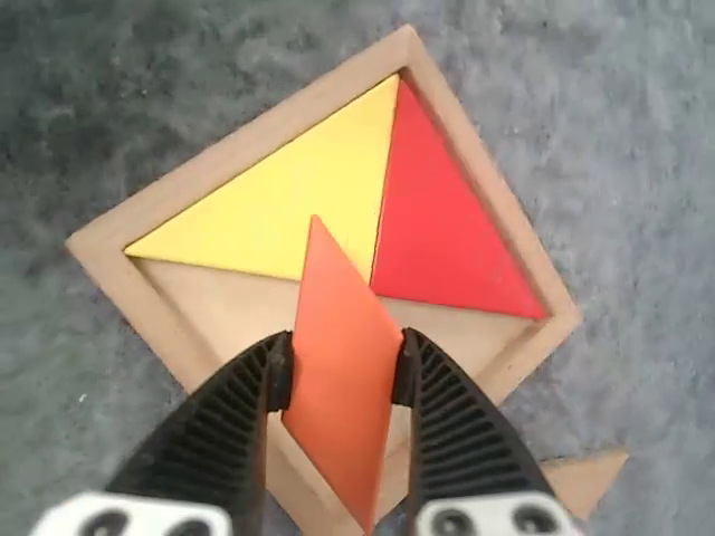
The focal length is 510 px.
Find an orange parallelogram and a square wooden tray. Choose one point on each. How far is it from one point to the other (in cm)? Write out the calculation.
Orange parallelogram: at (335, 313), depth ≈ 12.0 cm
Square wooden tray: at (469, 145), depth ≈ 17.3 cm
Offset in the image plane ≈ 6.8 cm
Depth offset = 17.3 − 12.0 = 5.3 cm
Straight-line distance = √(offset in the image plane² + depth offset²) = √(6.8² + 5.3²) = 8.6 cm
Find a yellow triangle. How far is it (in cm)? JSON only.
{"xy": [279, 212], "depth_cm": 15.0}
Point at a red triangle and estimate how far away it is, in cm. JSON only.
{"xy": [441, 223], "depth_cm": 17.0}
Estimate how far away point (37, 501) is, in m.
0.136
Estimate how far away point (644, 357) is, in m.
0.218
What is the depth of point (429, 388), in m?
0.105
